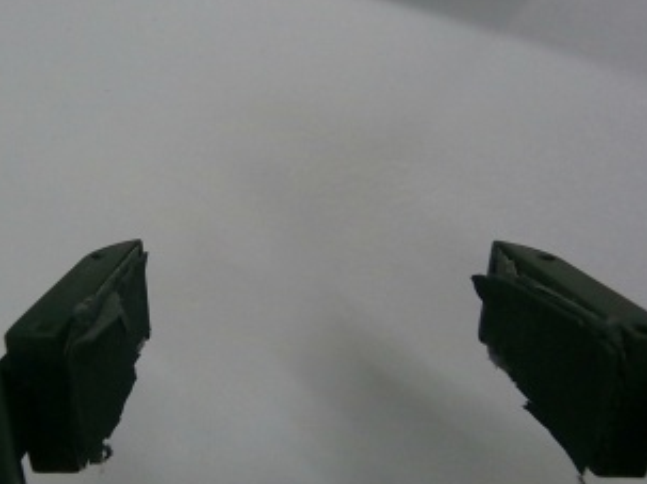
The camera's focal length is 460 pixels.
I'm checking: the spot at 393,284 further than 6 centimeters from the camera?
Yes.
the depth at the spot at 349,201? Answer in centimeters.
17.2 centimeters.
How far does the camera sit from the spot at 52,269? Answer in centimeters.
15.8 centimeters.
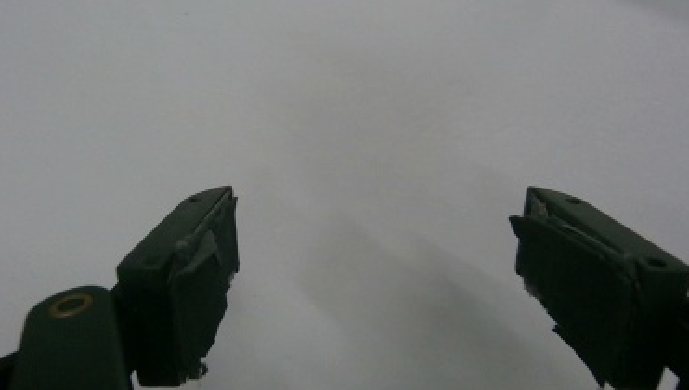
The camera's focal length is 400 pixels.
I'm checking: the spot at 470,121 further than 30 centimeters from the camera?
No.
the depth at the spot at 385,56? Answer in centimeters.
16.7 centimeters.
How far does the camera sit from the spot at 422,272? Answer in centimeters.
13.4 centimeters.
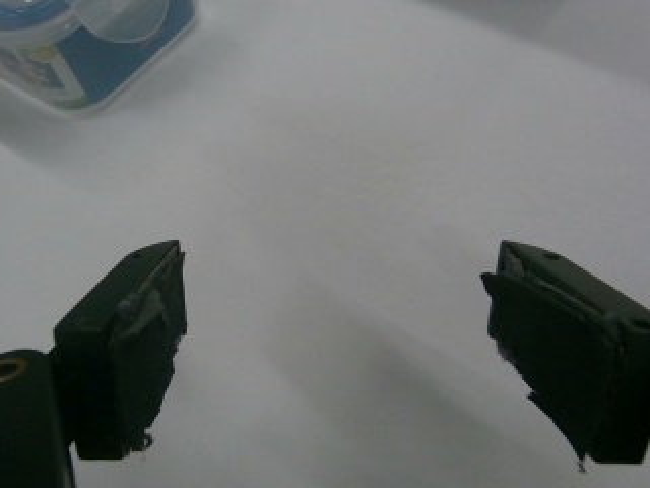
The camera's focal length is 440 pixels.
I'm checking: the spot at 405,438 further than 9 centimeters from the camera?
Yes.
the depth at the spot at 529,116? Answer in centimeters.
18.2 centimeters.
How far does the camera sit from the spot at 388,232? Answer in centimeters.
15.7 centimeters.
